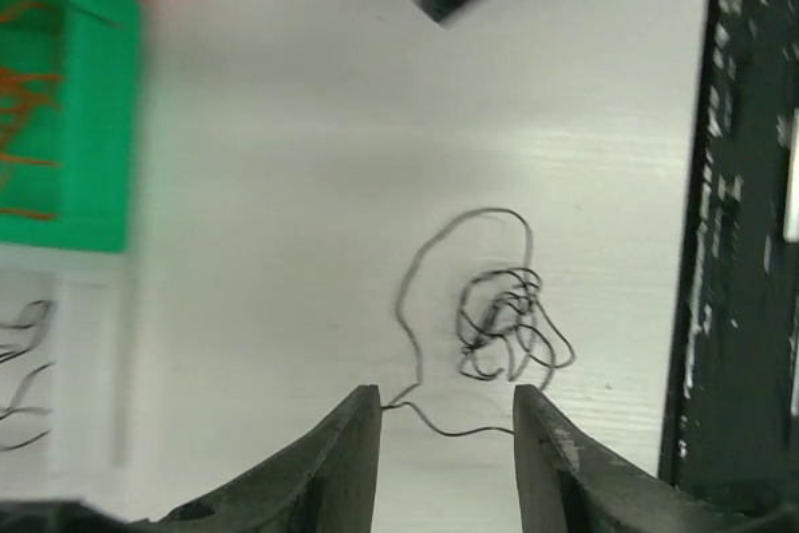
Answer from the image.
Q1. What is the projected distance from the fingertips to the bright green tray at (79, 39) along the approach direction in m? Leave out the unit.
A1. 0.180

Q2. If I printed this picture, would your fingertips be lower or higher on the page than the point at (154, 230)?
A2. lower

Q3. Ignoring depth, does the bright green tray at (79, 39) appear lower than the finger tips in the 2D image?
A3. no

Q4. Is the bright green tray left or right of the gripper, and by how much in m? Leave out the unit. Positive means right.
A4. -0.163

